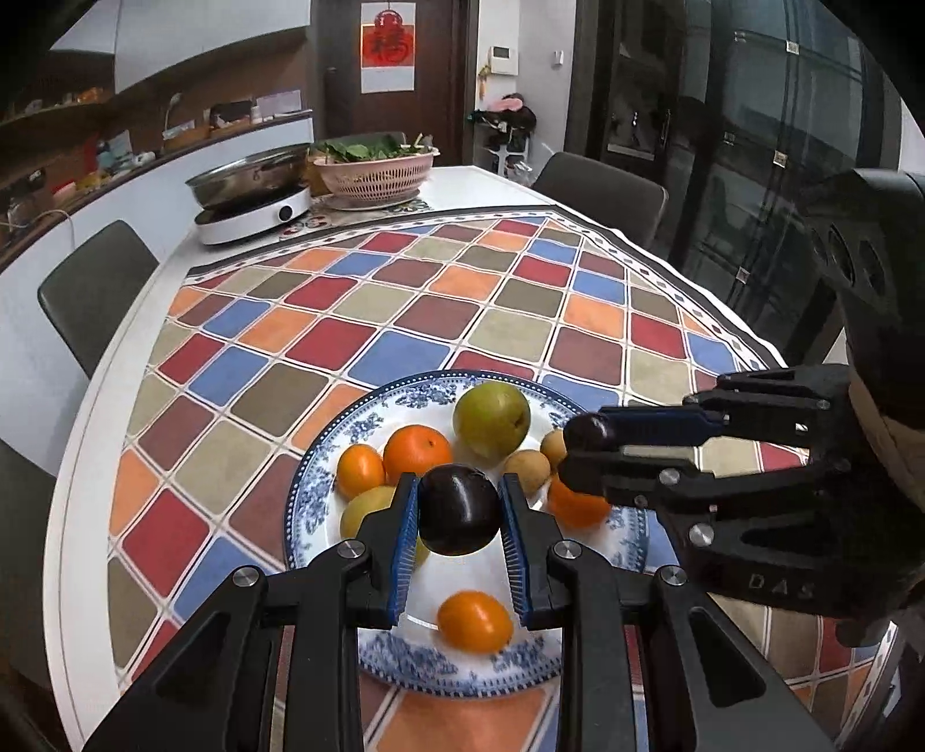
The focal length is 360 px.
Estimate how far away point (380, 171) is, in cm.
51.7
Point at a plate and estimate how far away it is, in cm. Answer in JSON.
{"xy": [324, 474], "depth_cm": 21.0}
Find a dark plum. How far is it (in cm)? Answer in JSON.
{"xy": [459, 509], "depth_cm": 10.0}
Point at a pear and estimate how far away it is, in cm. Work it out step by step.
Position in the image: (492, 419)
Opposite edges: (466, 391), (520, 445)
Span in pixels = sqrt((520 - 466)**2 + (445 - 391)**2) = 76 px
Physical span ~ 4.6 cm
Depth = focal length * physical span / span in pixels = 360 * 4.6 / 76 = 21.8 cm
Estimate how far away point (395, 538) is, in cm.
8.5
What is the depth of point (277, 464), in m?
0.225
